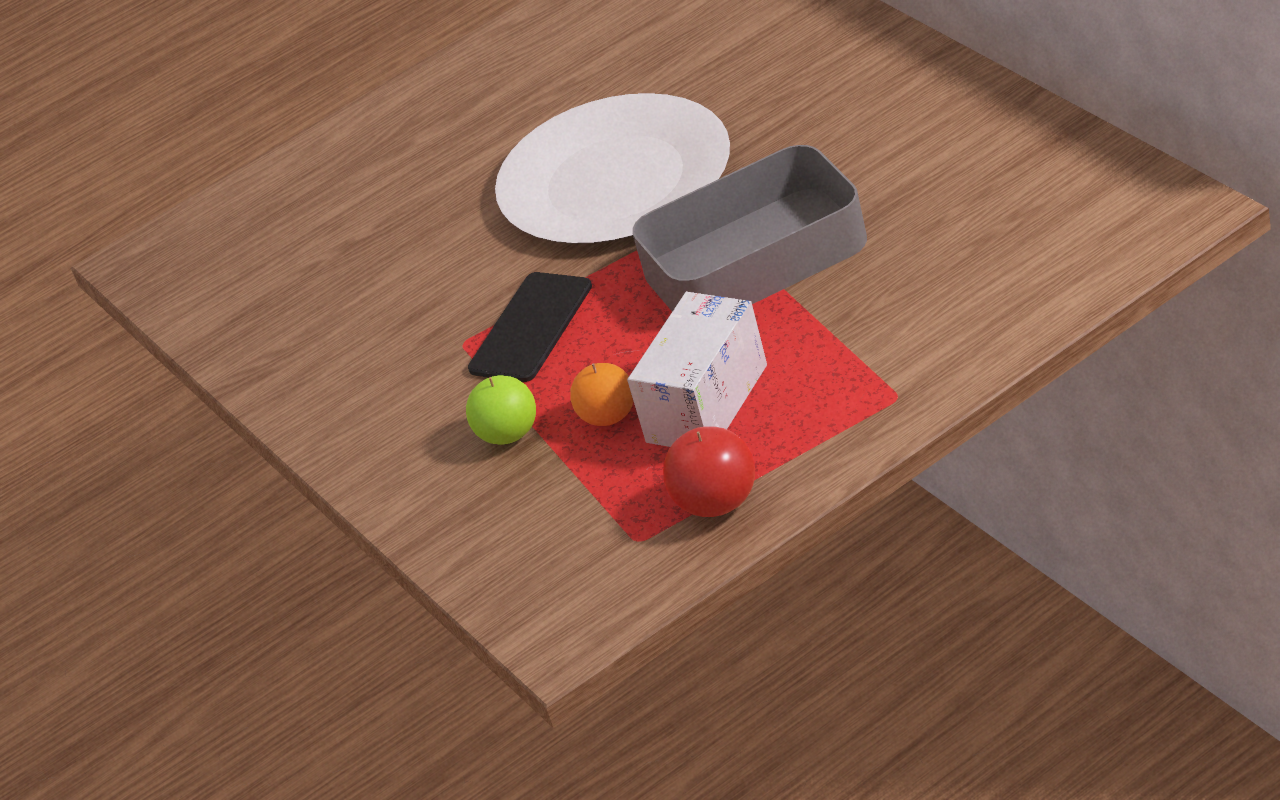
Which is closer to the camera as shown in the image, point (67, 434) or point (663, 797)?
point (663, 797)

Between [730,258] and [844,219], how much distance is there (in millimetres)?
130

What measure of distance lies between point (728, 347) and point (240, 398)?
1.728 feet

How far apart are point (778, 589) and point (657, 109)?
95.7cm

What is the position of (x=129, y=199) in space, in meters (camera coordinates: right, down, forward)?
(-0.860, -0.338, 4.807)

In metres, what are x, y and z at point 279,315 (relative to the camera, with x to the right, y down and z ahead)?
(-0.369, -0.086, 2.921)

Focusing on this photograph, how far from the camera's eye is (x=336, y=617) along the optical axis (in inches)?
154.66

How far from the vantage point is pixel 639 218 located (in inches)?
110.74

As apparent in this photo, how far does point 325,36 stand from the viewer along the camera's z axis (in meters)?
5.056

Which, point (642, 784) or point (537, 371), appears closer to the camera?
point (537, 371)

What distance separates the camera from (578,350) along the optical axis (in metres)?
2.773

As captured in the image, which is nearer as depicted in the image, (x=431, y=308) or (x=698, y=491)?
(x=698, y=491)

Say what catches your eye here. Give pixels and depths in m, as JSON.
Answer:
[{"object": "bin", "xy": [753, 229], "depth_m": 2.850}, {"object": "plate", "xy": [609, 166], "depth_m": 2.981}]

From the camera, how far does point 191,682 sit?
3.895 metres

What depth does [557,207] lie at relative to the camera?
9.671 feet

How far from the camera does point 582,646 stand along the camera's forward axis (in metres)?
2.470

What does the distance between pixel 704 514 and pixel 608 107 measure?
0.663m

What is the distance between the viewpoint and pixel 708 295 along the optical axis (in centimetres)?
266.2
